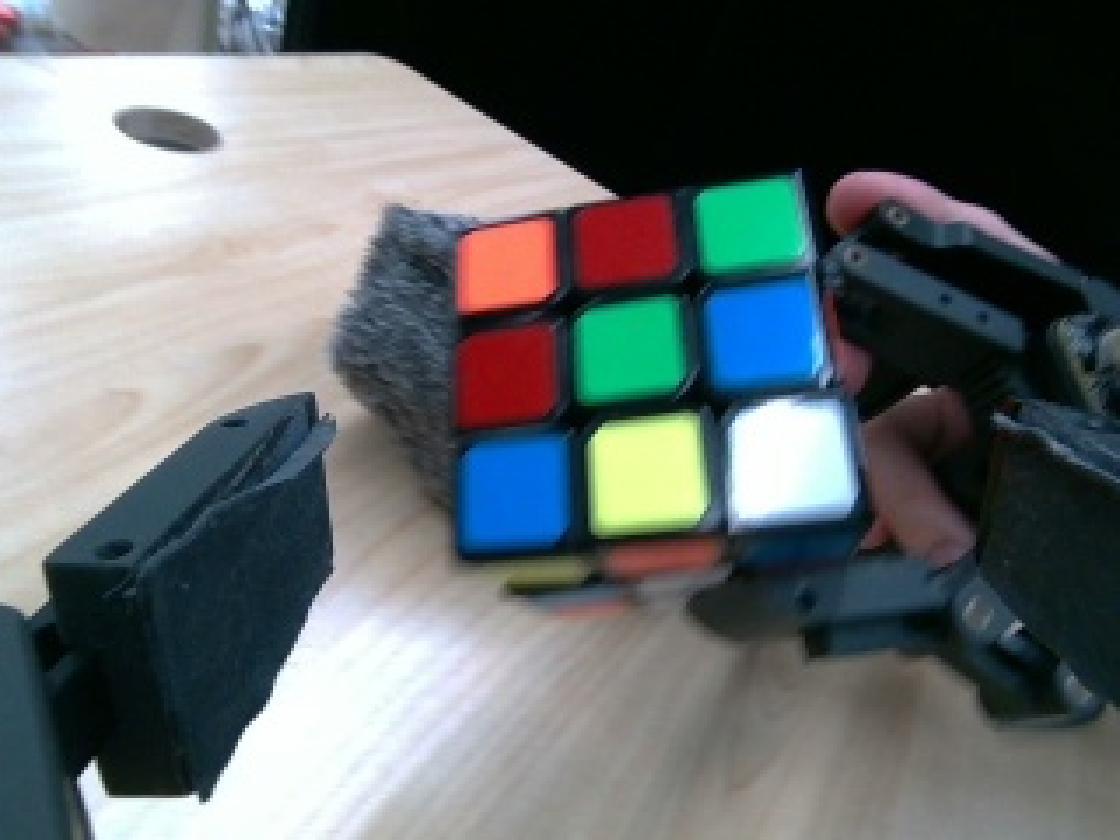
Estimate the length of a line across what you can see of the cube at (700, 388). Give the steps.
Actual span: about 5.5 cm
Edges: (458, 429), (834, 366)
Span in the image = sqrt((834 - 458)^2 + (429 - 366)^2) = 381 px
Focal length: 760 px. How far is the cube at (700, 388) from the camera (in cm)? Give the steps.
Distance from the camera = focal length * actual span / span in the image = 760 * 5.5 / 381 = 11.0 cm
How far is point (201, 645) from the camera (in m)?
0.070
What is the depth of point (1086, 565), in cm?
8.0
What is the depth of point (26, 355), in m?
0.244
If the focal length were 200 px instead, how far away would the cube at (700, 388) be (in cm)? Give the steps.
Distance from the camera = focal length * actual span / span in the image = 200 * 5.5 / 381 = 2.9 cm
